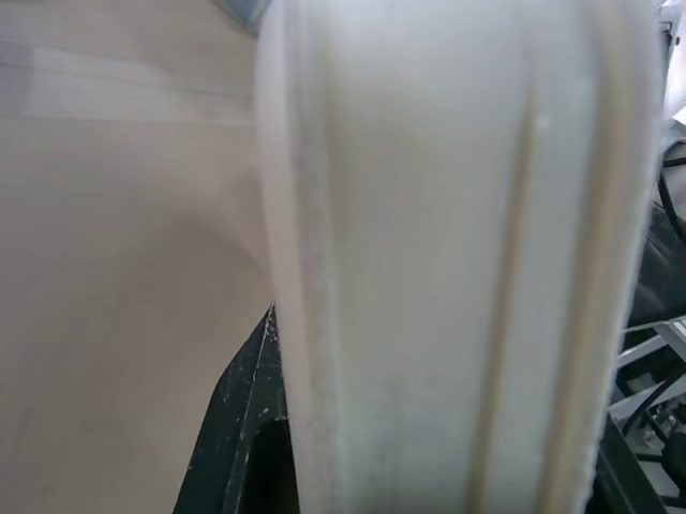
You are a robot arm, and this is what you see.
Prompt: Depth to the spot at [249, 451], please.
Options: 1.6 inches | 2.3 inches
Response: 2.3 inches

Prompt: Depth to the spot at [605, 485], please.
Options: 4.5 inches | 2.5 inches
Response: 2.5 inches

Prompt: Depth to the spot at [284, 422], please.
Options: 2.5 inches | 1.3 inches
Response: 2.5 inches

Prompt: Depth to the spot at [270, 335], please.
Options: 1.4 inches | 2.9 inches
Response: 2.9 inches

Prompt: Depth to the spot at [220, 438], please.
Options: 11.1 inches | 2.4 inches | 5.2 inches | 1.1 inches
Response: 2.4 inches

